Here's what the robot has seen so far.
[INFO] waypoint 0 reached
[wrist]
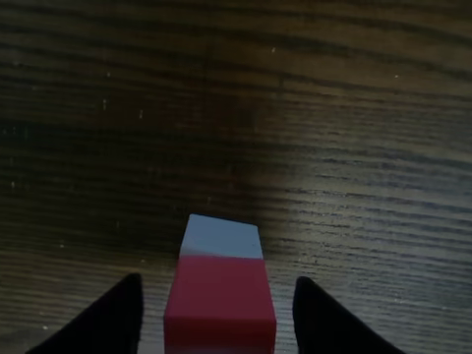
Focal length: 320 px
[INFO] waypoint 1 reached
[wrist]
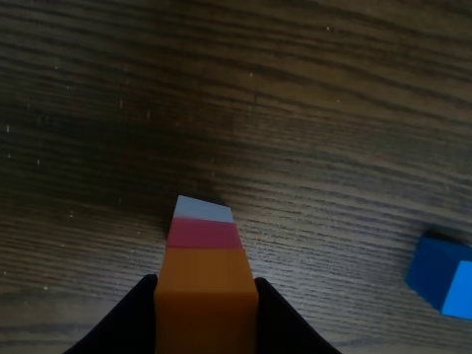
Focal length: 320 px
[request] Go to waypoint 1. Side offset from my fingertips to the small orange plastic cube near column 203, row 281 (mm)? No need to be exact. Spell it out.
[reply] One millimetre right
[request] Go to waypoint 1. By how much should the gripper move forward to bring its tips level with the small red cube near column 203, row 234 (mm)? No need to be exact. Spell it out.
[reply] Twenty-three millimetres
